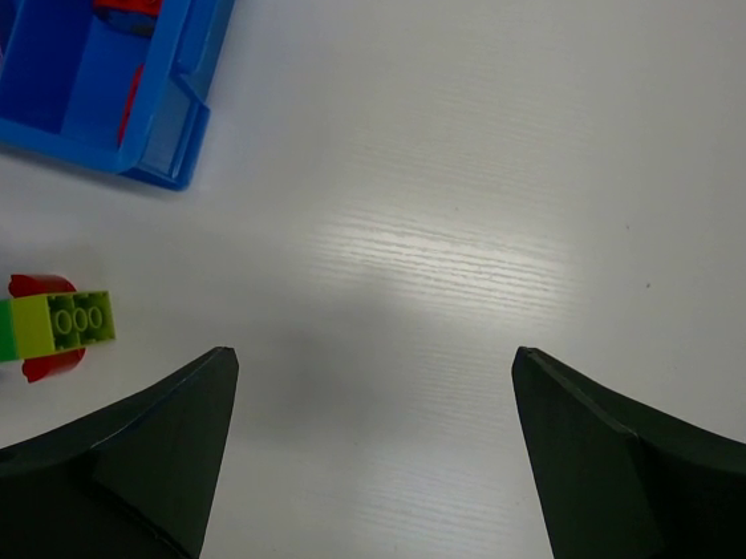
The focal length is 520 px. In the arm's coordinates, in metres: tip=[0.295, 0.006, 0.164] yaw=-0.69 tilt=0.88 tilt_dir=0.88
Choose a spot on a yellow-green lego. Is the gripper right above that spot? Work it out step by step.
Yellow-green lego: at (60, 321)
Going straight down, the gripper lands at: (377, 323)
Error right in the picture ≈ -0.173 m
Error up in the picture ≈ 0.004 m
Picture right, in the arm's axes = (cos(yaw), sin(yaw)) = (cos(-0.69), sin(-0.69)) = (0.771, -0.637)
Picture up, in the arm's axes = (-sin(yaw), cos(yaw)) = (0.637, 0.771)
Move = error right * picture right + error up * picture up = -0.173 * (0.771, -0.637) + 0.004 * (0.637, 0.771) = (-0.131, 0.113) m
Goal = tip + move = (0.295, 0.006) + (-0.131, 0.113) = (0.164, 0.119) m
Length of the move = sqrt((-0.131)^2 + 0.113^2) = 0.173 m
Lined up (within 0.02 m)? 0.173 >= 0.02, so no
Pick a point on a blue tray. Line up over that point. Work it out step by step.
Blue tray: at (60, 96)
Going straight down, the gripper lands at: (377, 323)
Error right in the picture ≈ -0.189 m
Error up in the picture ≈ 0.137 m
Picture right, in the arm's axes = (cos(yaw), sin(yaw)) = (cos(-0.69), sin(-0.69)) = (0.771, -0.637)
Picture up, in the arm's axes = (-sin(yaw), cos(yaw)) = (0.637, 0.771)
Move = error right * picture right + error up * picture up = -0.189 * (0.771, -0.637) + 0.137 * (0.637, 0.771) = (-0.058, 0.226) m
Goal = tip + move = (0.295, 0.006) + (-0.058, 0.226) = (0.237, 0.232) m
Length of the move = sqrt((-0.058)^2 + 0.226^2) = 0.233 m
Lined up to begin with (within 0.02 m)? 0.233 >= 0.02, so no
